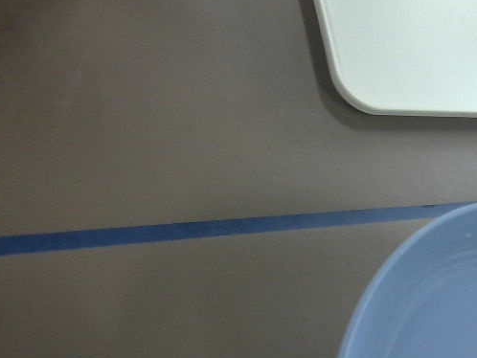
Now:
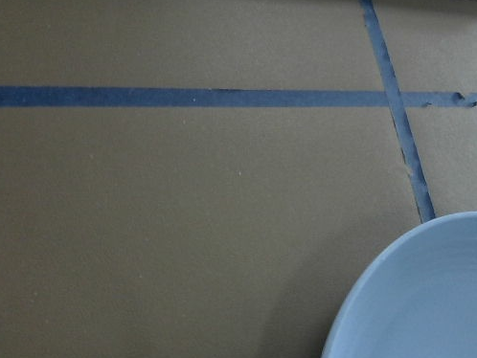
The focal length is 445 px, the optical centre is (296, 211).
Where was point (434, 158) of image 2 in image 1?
out of view
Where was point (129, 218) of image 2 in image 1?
[286, 291]
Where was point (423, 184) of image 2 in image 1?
out of view
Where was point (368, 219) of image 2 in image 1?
hidden
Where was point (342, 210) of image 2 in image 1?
hidden
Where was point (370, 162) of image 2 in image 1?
hidden
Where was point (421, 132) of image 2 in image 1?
out of view
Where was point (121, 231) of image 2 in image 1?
[281, 301]
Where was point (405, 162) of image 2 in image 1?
out of view
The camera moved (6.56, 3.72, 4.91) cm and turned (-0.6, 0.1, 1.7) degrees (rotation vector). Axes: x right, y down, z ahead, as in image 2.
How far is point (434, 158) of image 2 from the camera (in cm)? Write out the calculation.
Same point in image 1: out of view, so can't triangulate
Depth ≈ 25.3 cm
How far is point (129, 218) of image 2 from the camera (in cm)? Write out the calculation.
Same point in image 1: (286, 291)
Lens distortion: small
With the camera's turn undone = (286, 291) rotated by (0.6, -0.1, -1.7) degrees = (288, 286)
Disparity in x = 288 − 129 = 159 px
Pixels from centre = 288 − 296 = -8 px
Depth = (focal length × move right − pixels from centre × move ahead) / disparity = (445 × 6.56 − (-8) × 4.91) / 159 = (2919.2 − (-39.28)) / 159 = 2958.48 / 159 = 18.6 cm
